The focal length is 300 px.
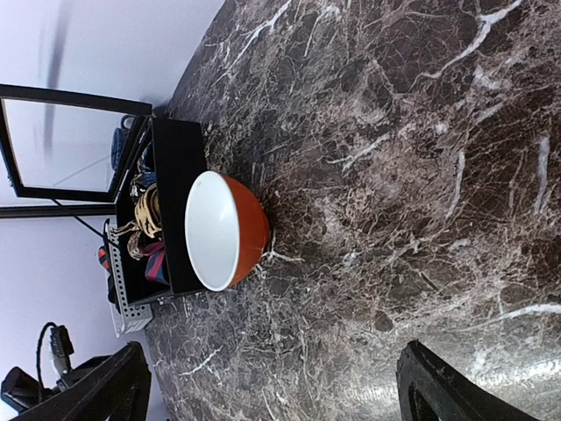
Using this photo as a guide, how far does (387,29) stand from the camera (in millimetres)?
185

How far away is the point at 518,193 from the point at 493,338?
0.086 meters

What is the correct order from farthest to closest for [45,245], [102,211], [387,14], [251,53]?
[102,211] > [45,245] > [251,53] > [387,14]

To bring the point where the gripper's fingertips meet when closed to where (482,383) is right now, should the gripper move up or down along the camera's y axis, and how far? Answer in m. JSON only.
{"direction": "down", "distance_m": 0.057}

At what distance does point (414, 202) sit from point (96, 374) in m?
0.191

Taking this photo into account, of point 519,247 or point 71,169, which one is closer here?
point 519,247

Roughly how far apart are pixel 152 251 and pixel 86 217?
2.381ft

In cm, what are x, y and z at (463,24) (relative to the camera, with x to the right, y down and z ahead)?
(12.2, -11.9, 13.9)

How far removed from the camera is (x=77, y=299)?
763 millimetres

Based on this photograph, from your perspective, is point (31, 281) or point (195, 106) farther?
point (31, 281)

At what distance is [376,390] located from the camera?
0.200m

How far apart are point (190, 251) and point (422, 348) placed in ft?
0.926

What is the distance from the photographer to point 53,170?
47.3 centimetres

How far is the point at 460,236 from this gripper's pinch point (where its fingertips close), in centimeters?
13.4

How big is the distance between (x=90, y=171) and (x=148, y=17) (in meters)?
0.319

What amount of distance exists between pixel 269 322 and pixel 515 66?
0.312 meters

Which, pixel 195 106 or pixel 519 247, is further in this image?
pixel 195 106

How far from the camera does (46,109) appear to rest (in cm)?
32.4

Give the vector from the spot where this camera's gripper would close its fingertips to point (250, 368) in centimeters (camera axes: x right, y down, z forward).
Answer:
(-2.8, 14.7, 25.0)

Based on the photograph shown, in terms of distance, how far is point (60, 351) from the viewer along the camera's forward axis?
0.375 meters

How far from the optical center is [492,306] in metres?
0.137

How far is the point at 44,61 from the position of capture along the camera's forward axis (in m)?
0.369

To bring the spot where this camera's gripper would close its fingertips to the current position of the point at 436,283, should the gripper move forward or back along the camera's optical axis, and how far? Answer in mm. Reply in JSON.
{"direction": "forward", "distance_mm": 74}

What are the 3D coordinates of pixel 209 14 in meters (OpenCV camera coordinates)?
(-0.104, -0.324, 0.415)

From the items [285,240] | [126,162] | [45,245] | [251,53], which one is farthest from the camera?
[45,245]

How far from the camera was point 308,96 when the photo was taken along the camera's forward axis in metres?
0.254

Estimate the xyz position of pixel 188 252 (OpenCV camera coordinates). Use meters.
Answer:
(-0.102, 0.050, 0.353)
